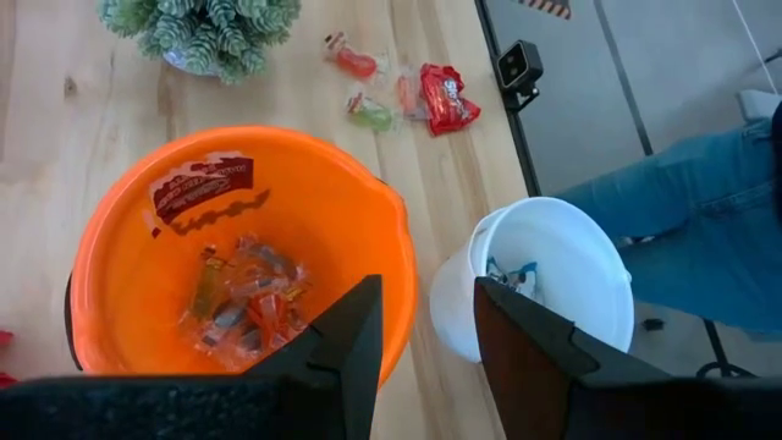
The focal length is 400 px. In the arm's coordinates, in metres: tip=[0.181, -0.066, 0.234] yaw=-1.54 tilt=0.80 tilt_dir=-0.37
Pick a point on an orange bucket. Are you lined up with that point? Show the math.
Orange bucket: at (295, 193)
Going straight down, the gripper lands at: (296, 348)
Gap right in the picture ≈ -0.023 m
Gap up in the picture ≈ 0.097 m
Picture right, in the arm's axes = (cos(yaw), sin(yaw)) = (cos(-1.54), sin(-1.54)) = (0.031, -1.000)
Picture up, in the arm's axes = (-sin(yaw), cos(yaw)) = (1.000, 0.031)
Move = gap right × picture right + gap up × picture up = -0.023 × (0.031, -1.000) + 0.097 × (1.000, 0.031) = (0.096, 0.026) m
Goal = tip + move = (0.181, -0.066) + (0.096, 0.026) = (0.277, -0.040) m
Length of the move = √(0.096² + 0.026²) = 0.099 m
Lined up (within 0.02 m)? 0.099 ≥ 0.02, so no
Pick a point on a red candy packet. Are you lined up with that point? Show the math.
Red candy packet: at (455, 111)
Going straight down, the gripper lands at: (296, 348)
Gap right in the picture ≈ 0.150 m
Gap up in the picture ≈ 0.259 m
Picture right, in the arm's axes = (cos(yaw), sin(yaw)) = (cos(-1.54), sin(-1.54)) = (0.031, -1.000)
Picture up, in the arm's axes = (-sin(yaw), cos(yaw)) = (1.000, 0.031)
Move = gap right × picture right + gap up × picture up = 0.150 × (0.031, -1.000) + 0.259 × (1.000, 0.031) = (0.264, -0.142) m
Goal = tip + move = (0.181, -0.066) + (0.264, -0.142) = (0.445, -0.208) m
Length of the move = √(0.264² + (-0.142)²) = 0.300 m
Lined up (within 0.02 m)? 0.300 ≥ 0.02, so no
